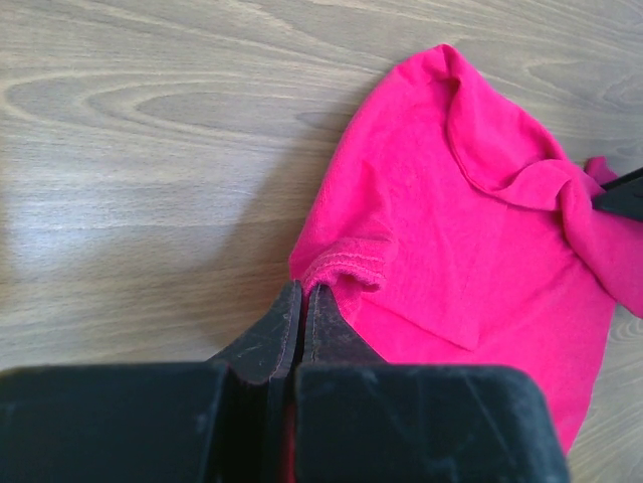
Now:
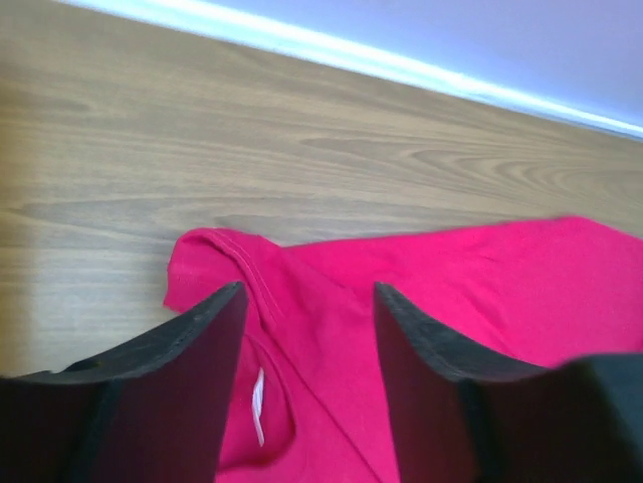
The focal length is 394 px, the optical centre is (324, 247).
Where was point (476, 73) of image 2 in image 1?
out of view
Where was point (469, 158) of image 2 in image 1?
out of view
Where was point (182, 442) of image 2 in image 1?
on the gripper
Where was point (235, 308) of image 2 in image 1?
on the gripper
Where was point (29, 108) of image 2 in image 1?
out of view
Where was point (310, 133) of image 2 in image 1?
out of view
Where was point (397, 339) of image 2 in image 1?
on the gripper
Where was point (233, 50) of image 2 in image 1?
out of view
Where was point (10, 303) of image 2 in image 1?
out of view
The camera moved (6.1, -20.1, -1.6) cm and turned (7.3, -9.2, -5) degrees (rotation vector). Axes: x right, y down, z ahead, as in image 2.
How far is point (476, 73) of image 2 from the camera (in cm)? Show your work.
Same point in image 1: out of view, so can't triangulate
Depth by eye: about 36.6 cm
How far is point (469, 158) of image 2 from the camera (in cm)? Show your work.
Same point in image 1: out of view, so can't triangulate
Depth by eye: about 36.2 cm
